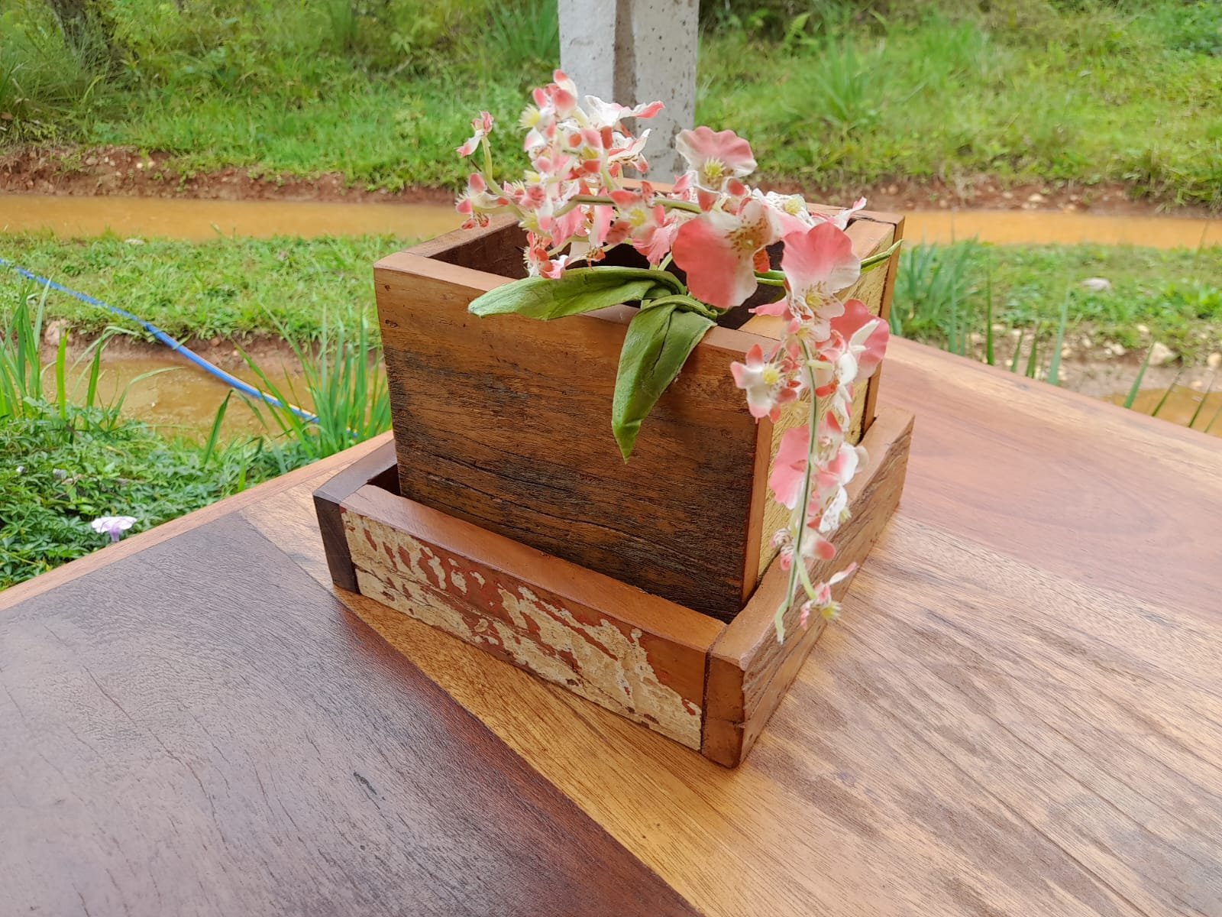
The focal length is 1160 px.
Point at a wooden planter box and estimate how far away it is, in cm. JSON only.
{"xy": [584, 517], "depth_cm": 55.7}
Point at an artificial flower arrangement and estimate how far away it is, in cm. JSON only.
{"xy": [692, 286], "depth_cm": 46.0}
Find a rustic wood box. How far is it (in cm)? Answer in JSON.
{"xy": [593, 605], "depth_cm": 53.9}
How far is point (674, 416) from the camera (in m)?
0.50
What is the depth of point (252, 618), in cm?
62.0
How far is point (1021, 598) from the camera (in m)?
0.63
